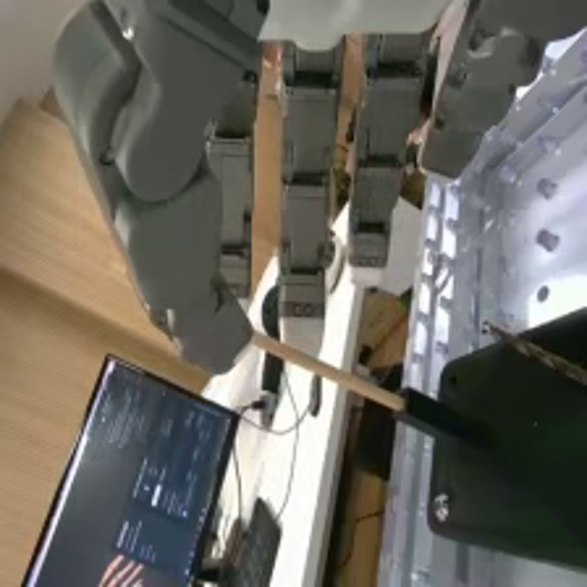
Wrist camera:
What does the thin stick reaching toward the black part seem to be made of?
It seems to be made of wood.
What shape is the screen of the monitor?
The screen is rectangular.
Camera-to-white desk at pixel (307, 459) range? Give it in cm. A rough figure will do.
57 cm.
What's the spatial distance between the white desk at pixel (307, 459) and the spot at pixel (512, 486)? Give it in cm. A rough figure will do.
46 cm.
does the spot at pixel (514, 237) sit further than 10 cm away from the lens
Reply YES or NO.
YES.
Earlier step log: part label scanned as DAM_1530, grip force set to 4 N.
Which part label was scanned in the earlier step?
The scanned part label was DAM_1530.
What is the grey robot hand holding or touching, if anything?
It seems to be touching a thin, light brown stick with the tip of its thumb.
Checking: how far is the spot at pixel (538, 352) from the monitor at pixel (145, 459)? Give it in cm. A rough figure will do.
84 cm.
